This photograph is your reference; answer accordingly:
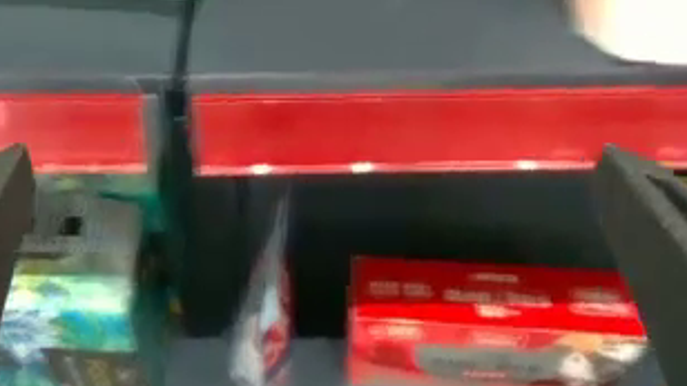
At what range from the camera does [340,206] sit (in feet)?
2.614

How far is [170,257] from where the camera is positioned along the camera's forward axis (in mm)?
642

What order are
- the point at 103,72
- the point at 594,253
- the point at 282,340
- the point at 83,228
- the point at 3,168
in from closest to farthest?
the point at 3,168 → the point at 103,72 → the point at 83,228 → the point at 282,340 → the point at 594,253

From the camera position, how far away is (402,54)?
359 millimetres

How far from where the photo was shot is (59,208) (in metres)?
0.537

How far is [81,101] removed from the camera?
1.085ft

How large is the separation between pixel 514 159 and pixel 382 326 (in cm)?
27.4

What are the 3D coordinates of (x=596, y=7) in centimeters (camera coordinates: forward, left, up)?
(35.4, -11.6, 8.6)

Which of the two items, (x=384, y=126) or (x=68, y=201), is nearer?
(x=384, y=126)

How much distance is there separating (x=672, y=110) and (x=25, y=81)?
0.304 metres

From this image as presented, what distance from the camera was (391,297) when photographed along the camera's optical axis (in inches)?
23.99

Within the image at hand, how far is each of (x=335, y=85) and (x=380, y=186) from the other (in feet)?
1.555

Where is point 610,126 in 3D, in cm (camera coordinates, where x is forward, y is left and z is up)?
(36.2, -12.5, 3.1)

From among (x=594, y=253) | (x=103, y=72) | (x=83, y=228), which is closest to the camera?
(x=103, y=72)

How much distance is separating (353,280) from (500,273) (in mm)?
125

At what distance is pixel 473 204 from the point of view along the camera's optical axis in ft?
2.671

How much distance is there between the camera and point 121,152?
0.344 m

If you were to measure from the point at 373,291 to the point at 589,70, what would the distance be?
0.996ft

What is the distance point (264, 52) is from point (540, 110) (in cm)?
13.4

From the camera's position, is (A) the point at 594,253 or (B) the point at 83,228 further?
(A) the point at 594,253

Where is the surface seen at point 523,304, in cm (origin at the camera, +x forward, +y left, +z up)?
(61.8, -14.5, -9.2)

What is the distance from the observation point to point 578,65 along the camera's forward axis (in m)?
0.359
